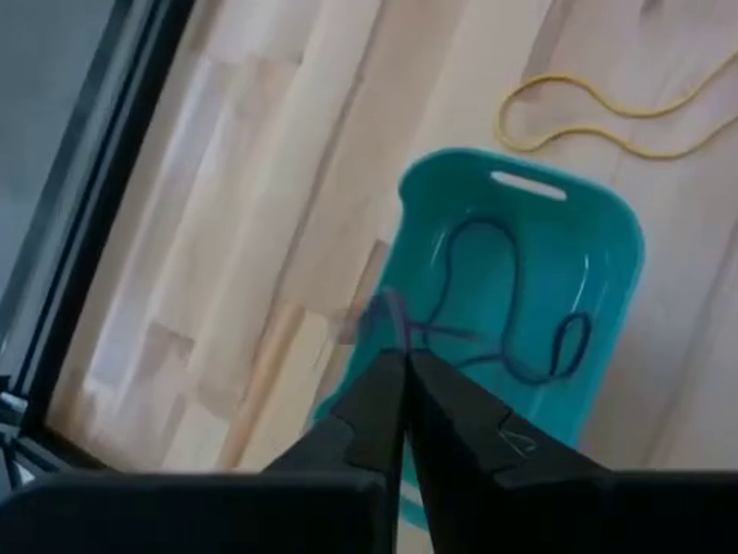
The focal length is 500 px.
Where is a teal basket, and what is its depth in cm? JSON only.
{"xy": [572, 223], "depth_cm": 23.3}
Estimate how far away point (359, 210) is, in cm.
29.0
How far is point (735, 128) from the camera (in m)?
0.233
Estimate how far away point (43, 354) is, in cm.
34.0
